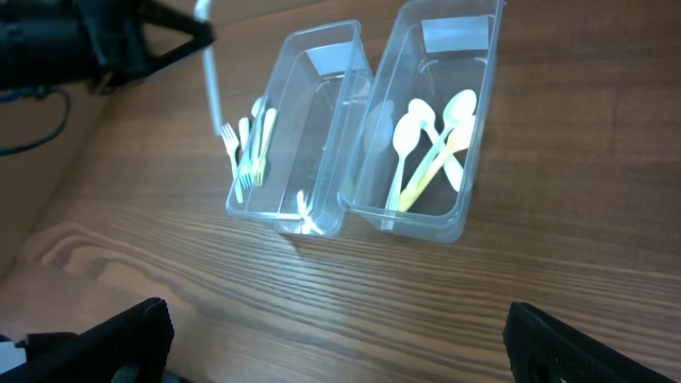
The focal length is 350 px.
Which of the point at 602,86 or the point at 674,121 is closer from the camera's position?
the point at 674,121

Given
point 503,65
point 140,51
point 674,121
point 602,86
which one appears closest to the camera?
point 140,51

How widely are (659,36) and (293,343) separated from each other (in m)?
0.581

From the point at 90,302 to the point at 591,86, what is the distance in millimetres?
844

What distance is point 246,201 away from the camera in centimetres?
54.2

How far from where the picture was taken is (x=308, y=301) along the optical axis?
17.55 inches

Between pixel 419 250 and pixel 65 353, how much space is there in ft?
1.268

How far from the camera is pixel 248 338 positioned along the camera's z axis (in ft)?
1.501

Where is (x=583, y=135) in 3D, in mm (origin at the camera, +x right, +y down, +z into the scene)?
(286, -64, 398)

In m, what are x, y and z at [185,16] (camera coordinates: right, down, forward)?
(-0.124, -0.142, 0.280)

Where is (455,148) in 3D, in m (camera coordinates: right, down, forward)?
(0.150, -0.053, 0.436)

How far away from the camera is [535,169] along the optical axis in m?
0.403

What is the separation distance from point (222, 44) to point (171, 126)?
0.776 feet

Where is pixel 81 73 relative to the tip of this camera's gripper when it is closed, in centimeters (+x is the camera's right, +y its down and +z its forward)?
(-17.5, -11.5, 14.0)

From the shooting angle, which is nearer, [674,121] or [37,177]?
[674,121]

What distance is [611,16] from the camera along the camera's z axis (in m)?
0.450

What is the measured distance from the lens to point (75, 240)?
714 millimetres

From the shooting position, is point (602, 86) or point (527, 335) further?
point (602, 86)

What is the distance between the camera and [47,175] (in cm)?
83.1

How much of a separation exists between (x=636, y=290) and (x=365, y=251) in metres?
0.274

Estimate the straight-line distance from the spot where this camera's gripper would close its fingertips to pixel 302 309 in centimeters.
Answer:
37.1

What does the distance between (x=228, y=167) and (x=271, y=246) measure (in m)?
0.196

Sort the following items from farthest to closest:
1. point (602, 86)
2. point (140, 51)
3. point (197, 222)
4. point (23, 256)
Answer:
point (23, 256) > point (197, 222) > point (602, 86) > point (140, 51)

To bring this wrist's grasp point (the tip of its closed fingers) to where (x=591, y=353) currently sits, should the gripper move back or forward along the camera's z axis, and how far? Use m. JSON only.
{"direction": "back", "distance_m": 0.030}

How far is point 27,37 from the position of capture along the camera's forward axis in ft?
0.687

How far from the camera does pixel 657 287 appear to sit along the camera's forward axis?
12.33 inches

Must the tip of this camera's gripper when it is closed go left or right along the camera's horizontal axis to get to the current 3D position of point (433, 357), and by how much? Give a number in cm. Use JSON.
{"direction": "right", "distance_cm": 10.1}
